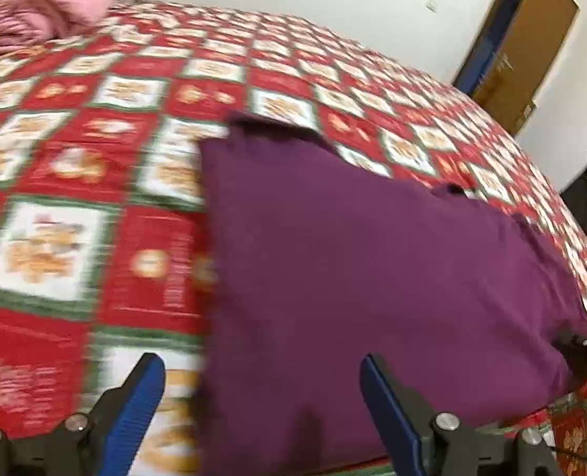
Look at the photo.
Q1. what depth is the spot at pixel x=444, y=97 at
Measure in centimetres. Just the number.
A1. 92.4

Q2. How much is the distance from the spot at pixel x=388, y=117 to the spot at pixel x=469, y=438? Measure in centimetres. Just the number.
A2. 54.4

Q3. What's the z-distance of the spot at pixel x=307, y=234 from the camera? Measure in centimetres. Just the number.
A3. 19.6

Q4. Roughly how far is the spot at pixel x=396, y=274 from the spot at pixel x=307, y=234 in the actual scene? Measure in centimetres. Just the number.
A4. 6.2

